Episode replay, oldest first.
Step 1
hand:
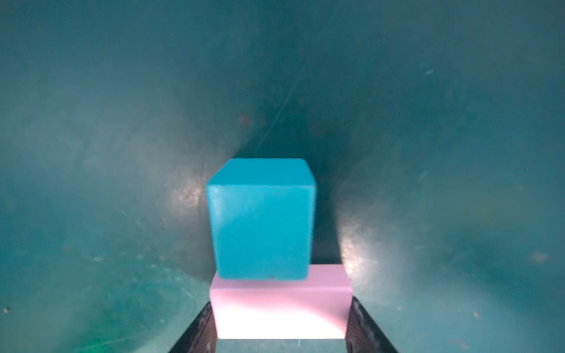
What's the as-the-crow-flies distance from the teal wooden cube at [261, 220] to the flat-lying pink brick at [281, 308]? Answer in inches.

1.8 inches

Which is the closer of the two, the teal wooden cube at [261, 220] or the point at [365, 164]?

the teal wooden cube at [261, 220]

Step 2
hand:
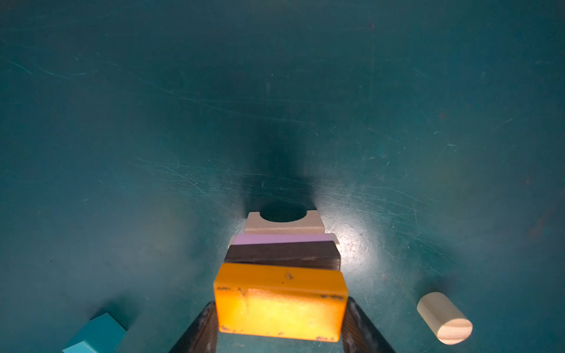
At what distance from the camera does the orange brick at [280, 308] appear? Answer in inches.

3.4 inches

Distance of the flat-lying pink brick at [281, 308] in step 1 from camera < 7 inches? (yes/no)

yes

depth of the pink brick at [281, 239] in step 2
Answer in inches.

4.6 inches

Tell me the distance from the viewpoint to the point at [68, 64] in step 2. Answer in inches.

5.3 inches

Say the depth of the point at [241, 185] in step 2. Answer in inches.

6.5 inches

